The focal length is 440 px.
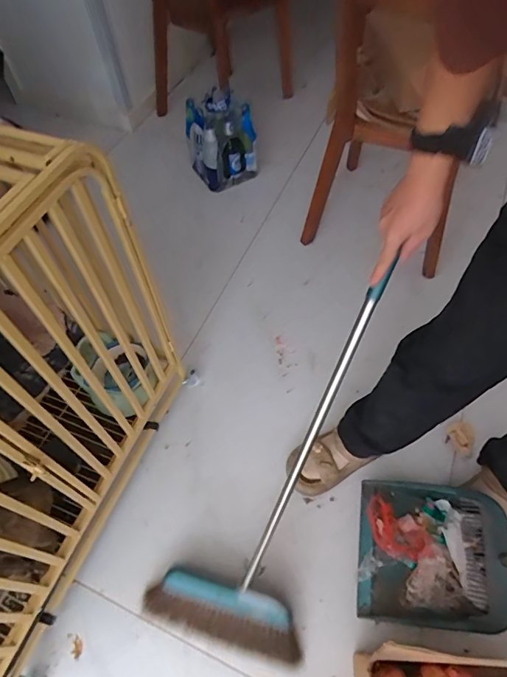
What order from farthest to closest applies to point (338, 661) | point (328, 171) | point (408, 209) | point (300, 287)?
point (300, 287) > point (328, 171) > point (338, 661) > point (408, 209)

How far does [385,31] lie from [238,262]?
0.731 metres

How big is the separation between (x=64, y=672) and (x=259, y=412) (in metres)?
0.678

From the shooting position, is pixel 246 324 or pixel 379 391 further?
pixel 246 324

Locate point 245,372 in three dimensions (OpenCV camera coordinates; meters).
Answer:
(-0.022, 0.096, 1.232)

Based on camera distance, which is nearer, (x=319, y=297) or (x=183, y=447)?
(x=183, y=447)

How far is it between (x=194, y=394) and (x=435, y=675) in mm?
768

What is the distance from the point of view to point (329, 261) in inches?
54.91

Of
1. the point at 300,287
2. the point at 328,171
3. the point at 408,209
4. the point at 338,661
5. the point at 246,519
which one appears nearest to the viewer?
the point at 408,209

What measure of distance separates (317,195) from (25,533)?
108.9cm

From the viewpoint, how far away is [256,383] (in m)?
1.217

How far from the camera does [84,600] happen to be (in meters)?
0.931

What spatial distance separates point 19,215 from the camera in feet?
1.699

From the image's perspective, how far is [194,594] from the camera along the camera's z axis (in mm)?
889

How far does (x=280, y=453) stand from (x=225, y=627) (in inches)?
15.32

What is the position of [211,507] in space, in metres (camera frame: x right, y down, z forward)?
(-0.098, 0.398, 1.041)

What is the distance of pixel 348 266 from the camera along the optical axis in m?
1.367

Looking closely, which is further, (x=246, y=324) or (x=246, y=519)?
(x=246, y=324)

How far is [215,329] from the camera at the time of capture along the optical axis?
1.304 metres

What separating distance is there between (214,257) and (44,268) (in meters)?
0.581

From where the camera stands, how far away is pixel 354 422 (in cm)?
101.1

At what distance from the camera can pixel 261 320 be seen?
1.315 metres

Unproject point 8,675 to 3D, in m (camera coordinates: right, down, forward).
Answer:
(-0.449, 0.618, 0.806)
